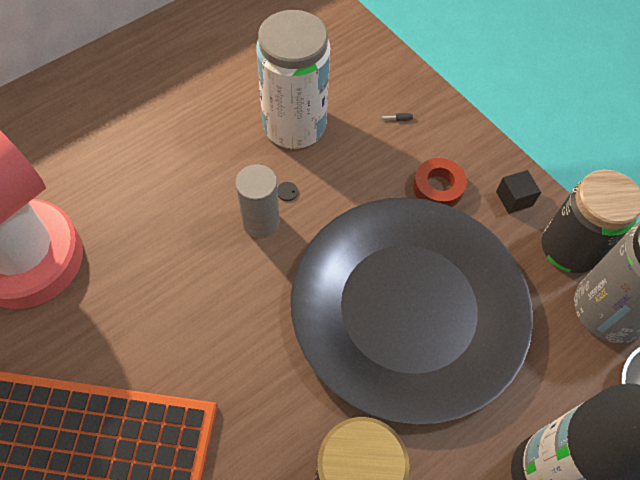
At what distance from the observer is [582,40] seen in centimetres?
185.0

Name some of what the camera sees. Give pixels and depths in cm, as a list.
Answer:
- jar [293, 77]: 67.5 cm
- plate [411, 310]: 69.5 cm

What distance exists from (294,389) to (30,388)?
10.10 inches

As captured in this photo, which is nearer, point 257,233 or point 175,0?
point 257,233

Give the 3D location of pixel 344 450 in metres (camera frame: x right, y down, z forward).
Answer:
(0.020, 0.169, 0.525)

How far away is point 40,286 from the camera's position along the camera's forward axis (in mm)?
666

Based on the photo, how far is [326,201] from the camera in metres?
0.76

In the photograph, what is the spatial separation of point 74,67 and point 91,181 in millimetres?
180

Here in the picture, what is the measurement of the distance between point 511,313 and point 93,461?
0.44m

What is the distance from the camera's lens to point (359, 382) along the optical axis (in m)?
0.65

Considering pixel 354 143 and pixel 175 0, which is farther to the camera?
pixel 175 0

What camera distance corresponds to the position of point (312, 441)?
0.63m

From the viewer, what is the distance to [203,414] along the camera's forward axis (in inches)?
24.70

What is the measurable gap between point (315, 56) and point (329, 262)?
0.22 meters

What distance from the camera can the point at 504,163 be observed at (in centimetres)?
79.1

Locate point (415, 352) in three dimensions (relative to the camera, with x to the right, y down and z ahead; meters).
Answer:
(0.099, 0.116, 0.674)

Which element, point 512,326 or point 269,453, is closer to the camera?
point 269,453

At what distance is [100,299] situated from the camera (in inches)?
27.42
